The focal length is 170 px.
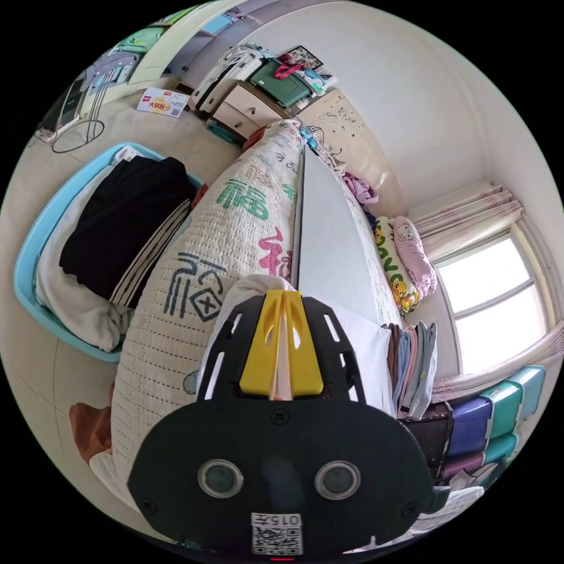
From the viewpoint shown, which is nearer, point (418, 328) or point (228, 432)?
point (228, 432)

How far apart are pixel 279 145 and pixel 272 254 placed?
646mm

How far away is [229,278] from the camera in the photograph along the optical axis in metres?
0.195

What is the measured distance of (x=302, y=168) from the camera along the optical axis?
0.587 meters

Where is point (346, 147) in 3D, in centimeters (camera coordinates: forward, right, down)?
(140.4, 72.1, -160.9)

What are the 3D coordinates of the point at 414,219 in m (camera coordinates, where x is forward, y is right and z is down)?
(1.888, 1.969, -1.029)

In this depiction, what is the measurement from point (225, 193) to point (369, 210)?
7.434 ft

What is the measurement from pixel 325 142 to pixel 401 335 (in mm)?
1793

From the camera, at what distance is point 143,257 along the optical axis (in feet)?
0.972

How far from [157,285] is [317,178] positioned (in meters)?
0.783

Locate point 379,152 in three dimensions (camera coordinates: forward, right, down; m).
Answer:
(1.421, 1.190, -1.683)

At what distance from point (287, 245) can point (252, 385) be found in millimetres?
276

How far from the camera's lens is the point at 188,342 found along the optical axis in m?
0.138

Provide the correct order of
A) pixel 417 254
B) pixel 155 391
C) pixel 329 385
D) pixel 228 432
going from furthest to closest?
pixel 417 254
pixel 155 391
pixel 329 385
pixel 228 432

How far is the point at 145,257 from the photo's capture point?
0.994 ft

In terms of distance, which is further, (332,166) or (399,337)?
(332,166)

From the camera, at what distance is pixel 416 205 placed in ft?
6.320

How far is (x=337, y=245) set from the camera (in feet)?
1.617

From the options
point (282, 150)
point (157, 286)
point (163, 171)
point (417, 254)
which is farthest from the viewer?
point (417, 254)

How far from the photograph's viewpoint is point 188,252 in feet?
0.585

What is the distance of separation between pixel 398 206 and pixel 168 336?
115.35 inches

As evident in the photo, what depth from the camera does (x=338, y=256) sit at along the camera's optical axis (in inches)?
18.25

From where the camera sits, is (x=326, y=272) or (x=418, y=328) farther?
(x=418, y=328)
